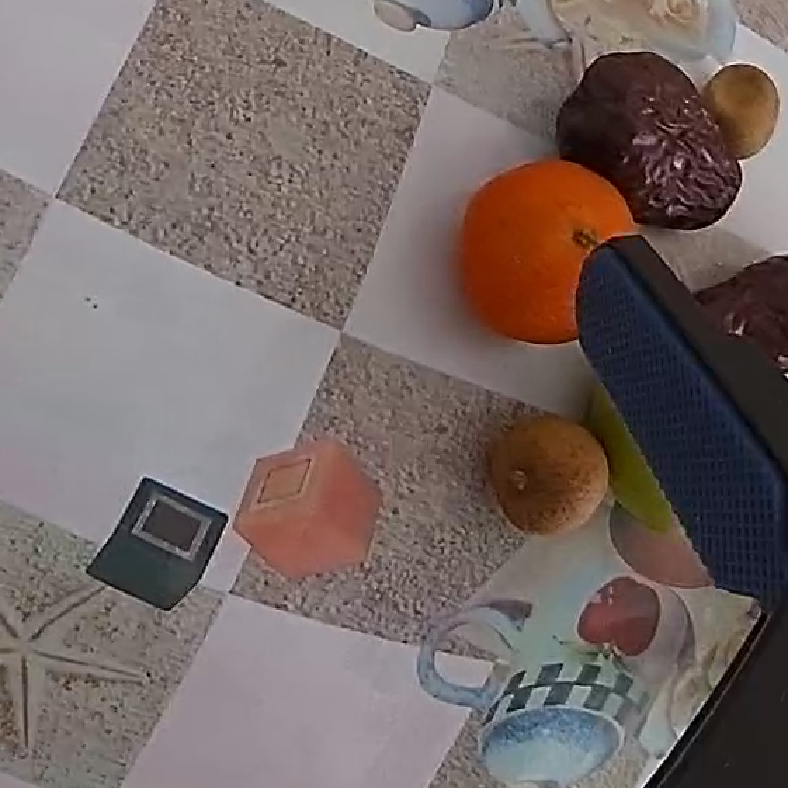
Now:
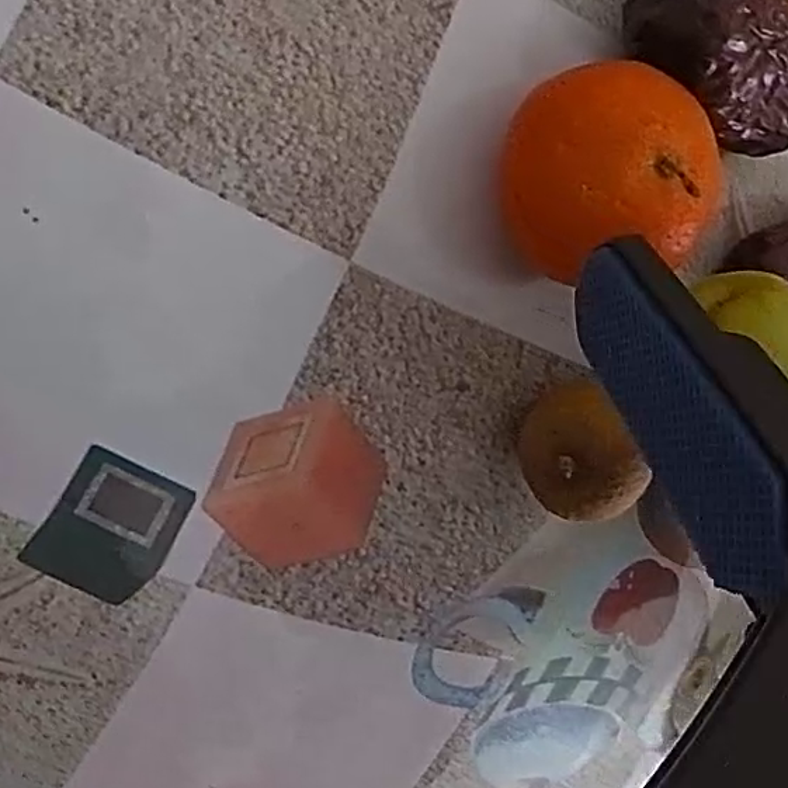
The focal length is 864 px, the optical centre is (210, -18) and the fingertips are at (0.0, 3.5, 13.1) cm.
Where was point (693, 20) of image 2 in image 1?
[601, 122]
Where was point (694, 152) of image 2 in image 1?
[605, 225]
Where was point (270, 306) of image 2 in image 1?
[279, 368]
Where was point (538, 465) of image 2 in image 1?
[503, 486]
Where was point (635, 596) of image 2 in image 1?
[617, 609]
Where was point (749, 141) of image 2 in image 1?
[675, 216]
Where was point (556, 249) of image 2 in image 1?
[505, 313]
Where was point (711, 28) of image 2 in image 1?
[619, 128]
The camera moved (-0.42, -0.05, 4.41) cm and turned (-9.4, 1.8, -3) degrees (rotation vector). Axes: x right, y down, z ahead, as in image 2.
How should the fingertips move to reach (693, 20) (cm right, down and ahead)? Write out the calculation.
In image 1: (601, 122)
Lens distortion: too large to triangulate
Estimated depth ≈ 13.2 cm
Right of the camera ≈ 8.3 cm
Down from the camera ≈ 0.7 cm
Offset = (right, down, depth) − fingertips = (8.3, 0.7, 13.2) − (0.0, 3.5, 13.1) = (8.3, -2.8, 0.1) cm
Between the fingers? no
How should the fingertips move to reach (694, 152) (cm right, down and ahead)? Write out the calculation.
In image 1: (605, 225)
Lens distortion: too large to triangulate
Estimated depth ≈ 12.0 cm
Right of the camera ≈ 7.7 cm
Down from the camera ≈ 2.7 cm
Offset = (right, down, depth) − fingertips = (7.7, 2.7, 12.0) − (0.0, 3.5, 13.1) = (7.7, -0.8, -1.1) cm
Between the fingers? no
